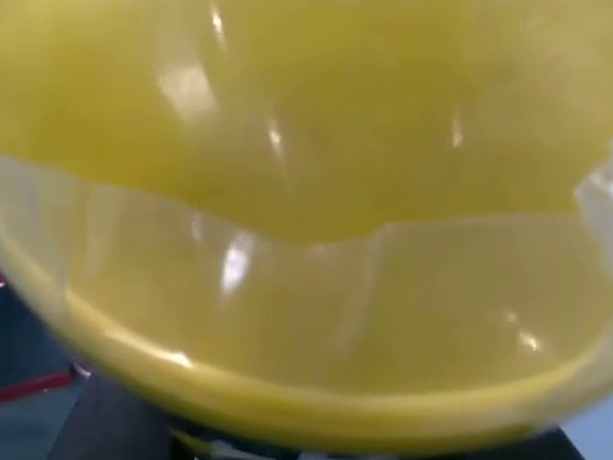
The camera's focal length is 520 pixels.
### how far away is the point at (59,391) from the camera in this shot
Its depth is about 104.5 centimeters.

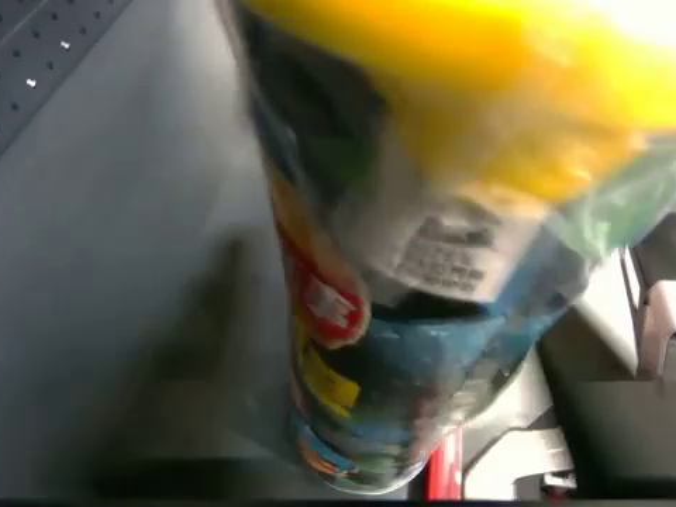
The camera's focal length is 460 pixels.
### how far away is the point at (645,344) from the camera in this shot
Its depth is about 40.8 centimeters.

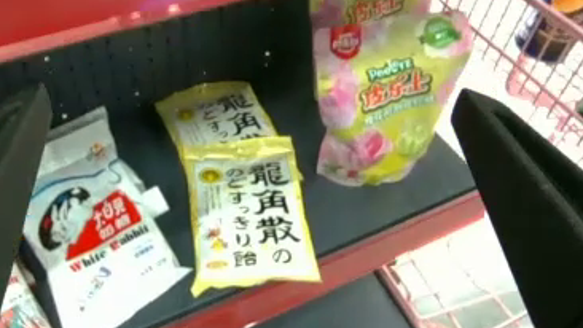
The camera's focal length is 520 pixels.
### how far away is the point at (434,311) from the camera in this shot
Its depth is about 101.4 centimeters.

